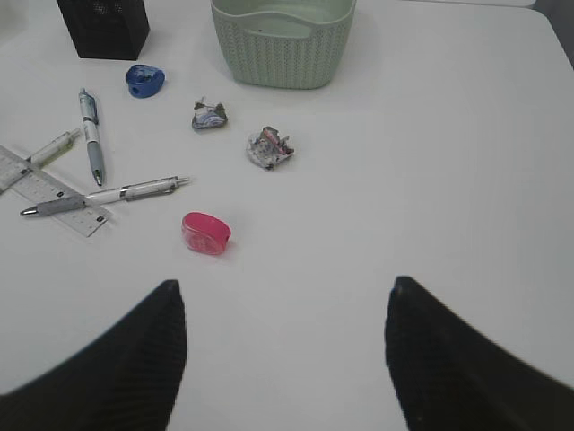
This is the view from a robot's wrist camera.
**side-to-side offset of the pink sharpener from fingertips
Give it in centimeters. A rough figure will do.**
Left by 6 cm

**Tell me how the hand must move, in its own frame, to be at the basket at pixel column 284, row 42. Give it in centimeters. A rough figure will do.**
Right by 1 cm / up by 3 cm / forward by 40 cm

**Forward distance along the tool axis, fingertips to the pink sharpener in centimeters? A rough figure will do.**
Roughly 21 cm

